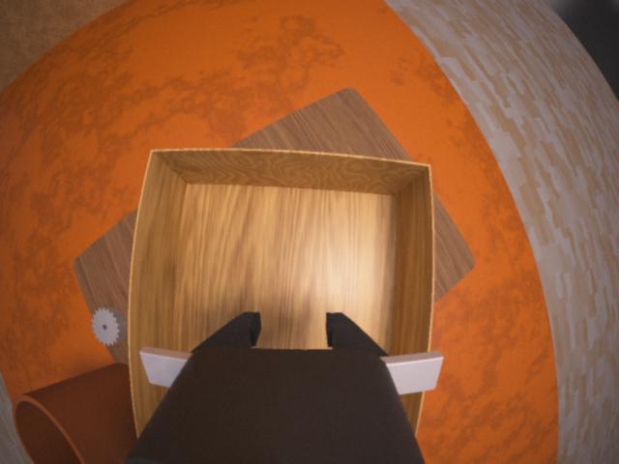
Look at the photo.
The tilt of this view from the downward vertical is 10 degrees.
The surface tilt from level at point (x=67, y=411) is 90 degrees.
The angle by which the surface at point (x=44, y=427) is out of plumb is 1 degree.
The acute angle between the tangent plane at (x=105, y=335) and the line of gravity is 90 degrees.
